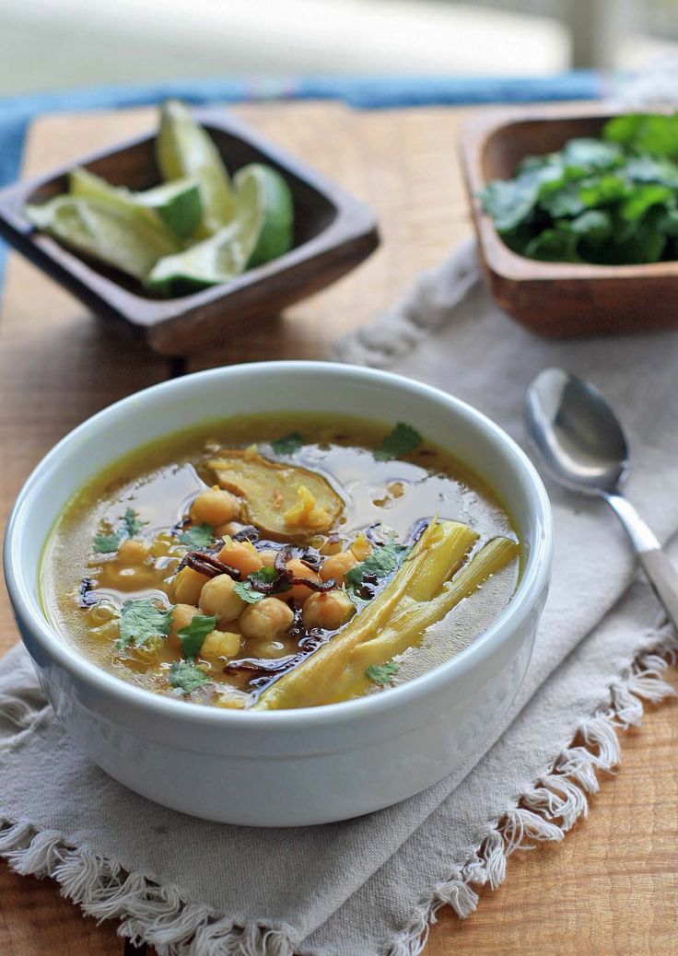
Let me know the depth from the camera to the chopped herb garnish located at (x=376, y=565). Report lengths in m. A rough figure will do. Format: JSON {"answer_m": 0.45}
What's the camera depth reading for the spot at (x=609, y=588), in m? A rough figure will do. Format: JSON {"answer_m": 0.50}
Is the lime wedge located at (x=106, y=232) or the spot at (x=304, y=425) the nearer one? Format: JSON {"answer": "spot at (x=304, y=425)"}
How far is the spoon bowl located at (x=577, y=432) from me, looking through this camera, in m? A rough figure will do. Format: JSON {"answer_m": 0.55}
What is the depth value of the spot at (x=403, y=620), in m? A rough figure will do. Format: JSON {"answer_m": 0.43}
